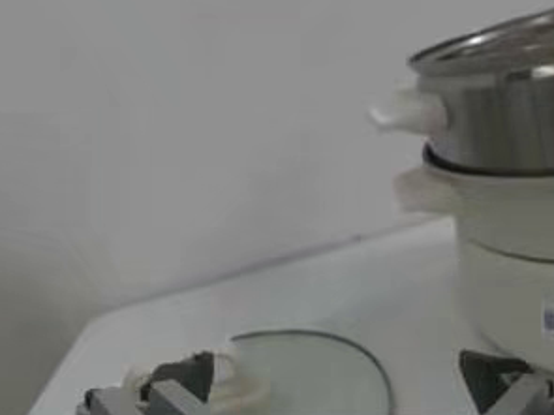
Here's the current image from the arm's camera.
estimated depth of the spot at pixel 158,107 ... 72.9 centimeters
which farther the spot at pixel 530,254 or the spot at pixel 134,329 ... the spot at pixel 134,329
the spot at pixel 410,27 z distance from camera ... 70.6 centimeters
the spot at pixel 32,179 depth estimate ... 74.9 centimeters
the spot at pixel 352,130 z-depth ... 73.7 centimeters
